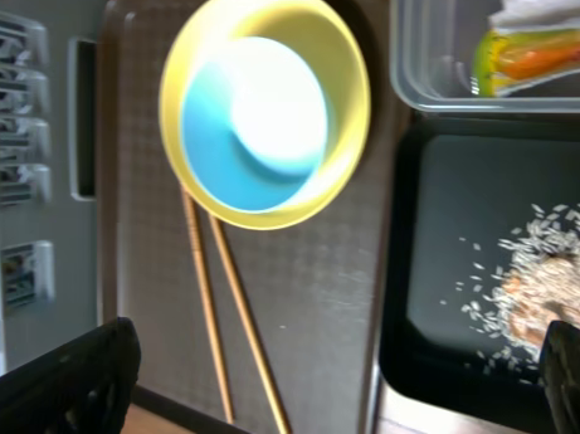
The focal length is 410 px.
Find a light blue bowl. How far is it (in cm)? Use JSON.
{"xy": [253, 126], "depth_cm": 33.5}
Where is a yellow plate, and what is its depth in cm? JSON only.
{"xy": [276, 11], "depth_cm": 30.9}
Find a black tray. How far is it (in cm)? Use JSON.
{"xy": [482, 167], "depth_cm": 27.3}
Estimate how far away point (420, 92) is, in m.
0.189
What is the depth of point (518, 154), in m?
0.263
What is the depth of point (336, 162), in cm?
30.4
